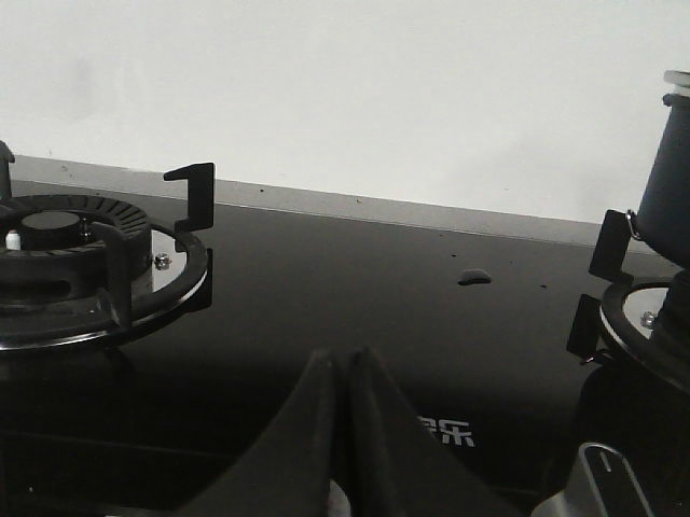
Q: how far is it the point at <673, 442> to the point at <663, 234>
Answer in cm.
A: I get 11.1 cm.
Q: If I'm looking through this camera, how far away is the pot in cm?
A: Its depth is about 29.6 cm.
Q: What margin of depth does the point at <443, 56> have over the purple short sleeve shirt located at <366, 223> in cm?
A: I don't see any purple short sleeve shirt in this image.
